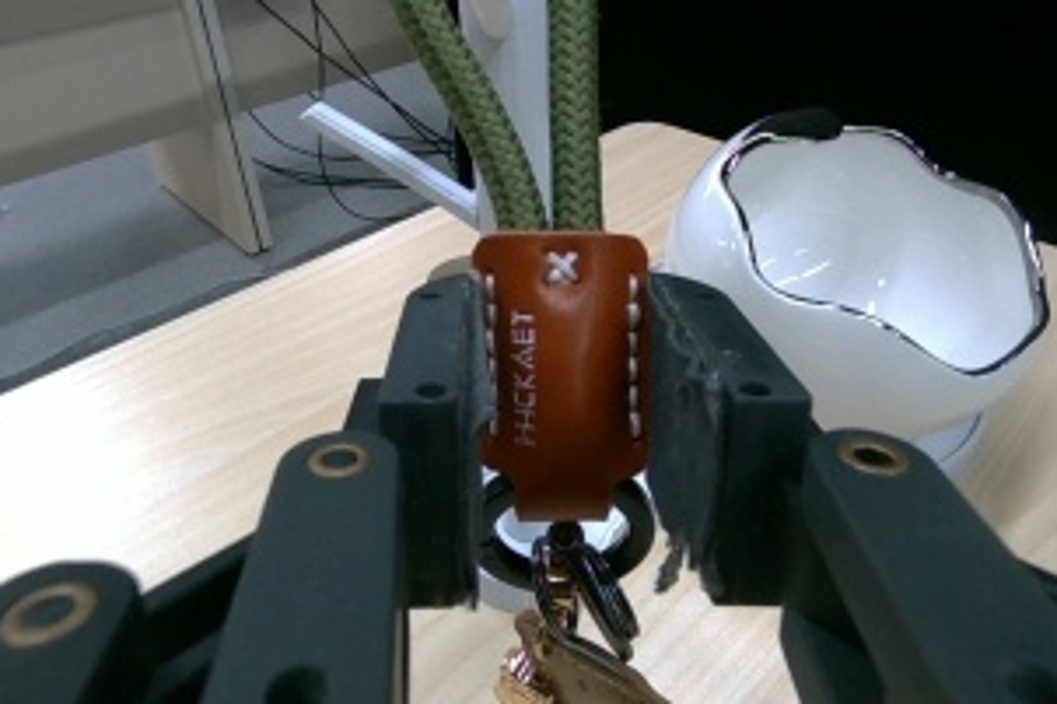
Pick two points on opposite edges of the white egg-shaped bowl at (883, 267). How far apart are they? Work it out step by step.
True size ~ 12.3 cm
Edges: (694, 179), (1019, 371)
Apparent size = sqrt((1019 - 694)**2 + (371 - 179)**2) = 377 px
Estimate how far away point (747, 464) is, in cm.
7.5
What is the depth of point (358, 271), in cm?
43.7
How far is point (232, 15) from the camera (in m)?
1.417
